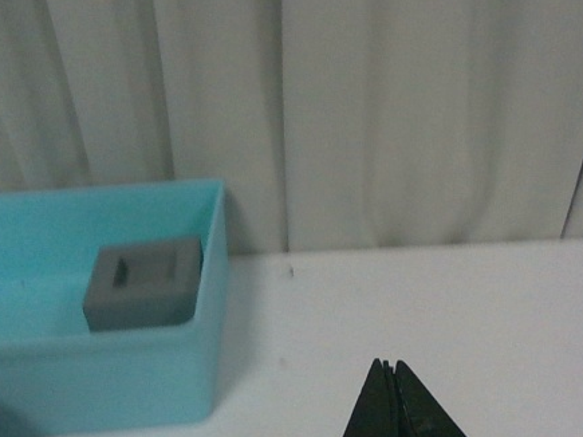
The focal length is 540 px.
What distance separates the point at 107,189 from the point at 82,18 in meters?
0.161

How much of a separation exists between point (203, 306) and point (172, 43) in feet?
0.789

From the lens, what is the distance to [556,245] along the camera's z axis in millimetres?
600

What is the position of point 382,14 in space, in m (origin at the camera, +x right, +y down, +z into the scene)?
(0.081, -0.181, 0.479)

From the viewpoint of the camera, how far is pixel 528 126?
20.85 inches

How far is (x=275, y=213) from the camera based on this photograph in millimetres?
594

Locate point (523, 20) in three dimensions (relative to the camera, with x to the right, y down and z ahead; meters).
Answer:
(0.209, -0.178, 0.477)

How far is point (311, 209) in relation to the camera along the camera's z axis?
1.919 feet

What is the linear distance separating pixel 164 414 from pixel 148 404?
0.056 ft

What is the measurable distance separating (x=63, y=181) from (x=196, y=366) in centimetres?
29.7

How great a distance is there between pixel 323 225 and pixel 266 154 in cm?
10.6

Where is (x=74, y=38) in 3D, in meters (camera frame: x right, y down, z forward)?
(-0.190, -0.158, 0.489)

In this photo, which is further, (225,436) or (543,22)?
(543,22)

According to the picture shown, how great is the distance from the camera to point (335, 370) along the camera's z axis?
1.489 feet

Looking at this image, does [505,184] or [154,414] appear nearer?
[154,414]

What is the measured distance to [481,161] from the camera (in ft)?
1.844

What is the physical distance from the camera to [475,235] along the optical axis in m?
0.613

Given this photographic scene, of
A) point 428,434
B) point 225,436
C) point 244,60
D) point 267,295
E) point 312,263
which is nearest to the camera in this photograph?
point 428,434

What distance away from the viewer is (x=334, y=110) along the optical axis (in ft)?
1.695

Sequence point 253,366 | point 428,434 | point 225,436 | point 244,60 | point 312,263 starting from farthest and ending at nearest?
point 312,263
point 244,60
point 253,366
point 225,436
point 428,434

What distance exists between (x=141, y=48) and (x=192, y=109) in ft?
0.224

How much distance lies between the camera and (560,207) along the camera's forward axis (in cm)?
58.5

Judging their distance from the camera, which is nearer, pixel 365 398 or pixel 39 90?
pixel 365 398
